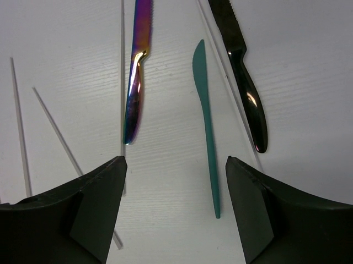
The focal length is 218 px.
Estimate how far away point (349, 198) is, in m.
0.206
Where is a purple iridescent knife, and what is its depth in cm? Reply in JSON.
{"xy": [138, 71], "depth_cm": 23.7}
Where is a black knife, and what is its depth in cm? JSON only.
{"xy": [245, 82], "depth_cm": 21.2}
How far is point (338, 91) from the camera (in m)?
0.198
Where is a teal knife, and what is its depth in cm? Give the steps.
Pixel: (208, 126)
Edge pixels: (197, 45), (214, 212)
Apparent size = sqrt((214 - 197)**2 + (212 - 45)**2) = 168 px
True size ~ 17.9 cm
Depth = focal length * true size / apparent size = 218 * 17.9 / 168 = 23.2 cm
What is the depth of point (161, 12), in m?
0.227
